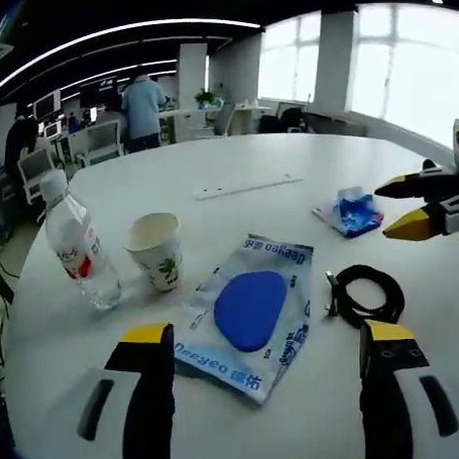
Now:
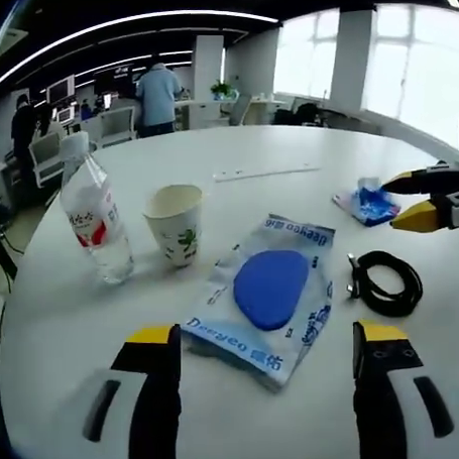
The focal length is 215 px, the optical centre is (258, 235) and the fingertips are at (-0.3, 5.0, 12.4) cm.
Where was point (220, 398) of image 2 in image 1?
[205, 415]
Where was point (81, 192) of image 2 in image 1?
[64, 226]
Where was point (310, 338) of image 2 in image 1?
[287, 358]
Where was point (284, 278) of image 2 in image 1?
[263, 300]
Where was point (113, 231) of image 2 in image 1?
[98, 263]
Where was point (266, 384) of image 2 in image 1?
[247, 403]
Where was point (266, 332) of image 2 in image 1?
[246, 353]
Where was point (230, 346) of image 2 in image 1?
[211, 369]
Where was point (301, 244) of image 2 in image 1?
[279, 264]
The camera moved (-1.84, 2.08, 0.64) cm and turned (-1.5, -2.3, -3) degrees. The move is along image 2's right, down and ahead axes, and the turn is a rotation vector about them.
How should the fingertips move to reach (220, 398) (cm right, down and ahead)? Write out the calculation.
Same point in image 1: (205, 415)
Lens distortion: too large to triangulate
Estimated depth ≈ 13.8 cm
Right of the camera ≈ -3.2 cm
Down from the camera ≈ 13.6 cm
Offset = (right, down, depth) - fingertips = (-3.2, 13.6, 13.8) - (-0.3, 5.0, 12.4) = (-2.9, 8.6, 1.4) cm
Would closing now pinch that exact spot? no
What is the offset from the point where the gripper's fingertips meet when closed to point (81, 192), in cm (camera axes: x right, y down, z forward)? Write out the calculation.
Same point in image 1: (64, 226)
Lens distortion: too large to triangulate
Estimated depth ≈ 14.6 cm
Right of the camera ≈ -16.7 cm
Down from the camera ≈ -4.1 cm
Offset = (right, down, depth) - fingertips = (-16.7, -4.1, 14.6) - (-0.3, 5.0, 12.4) = (-16.4, -9.1, 2.2) cm
Would closing now pinch that exact spot? no
